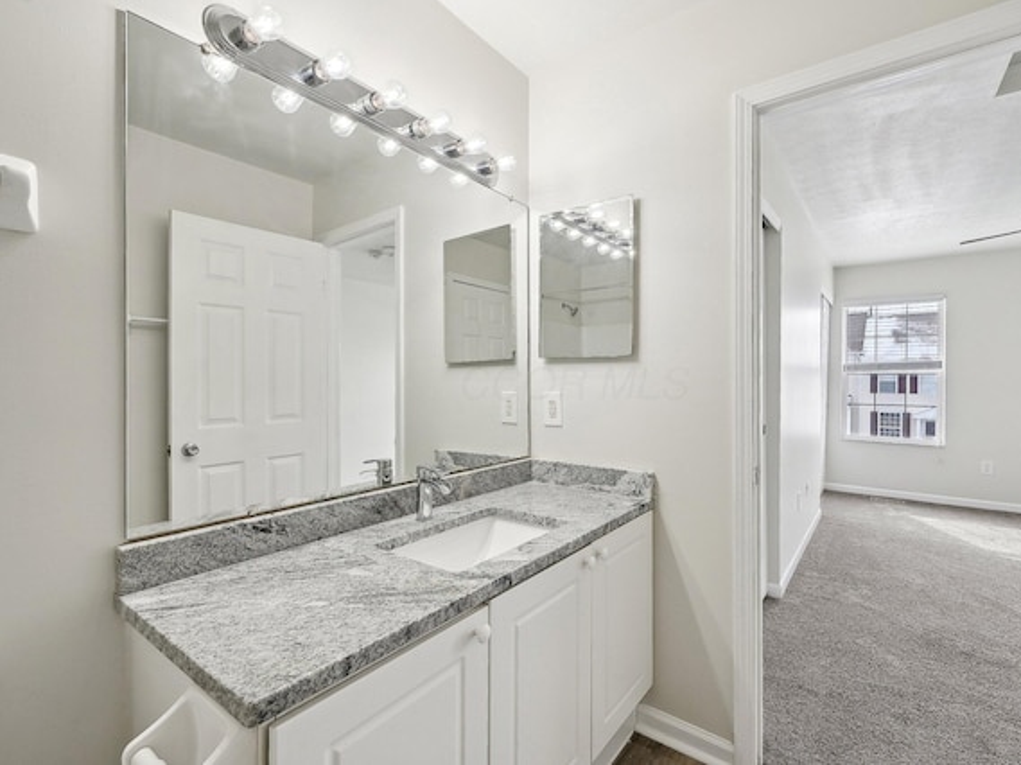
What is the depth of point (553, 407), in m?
1.927
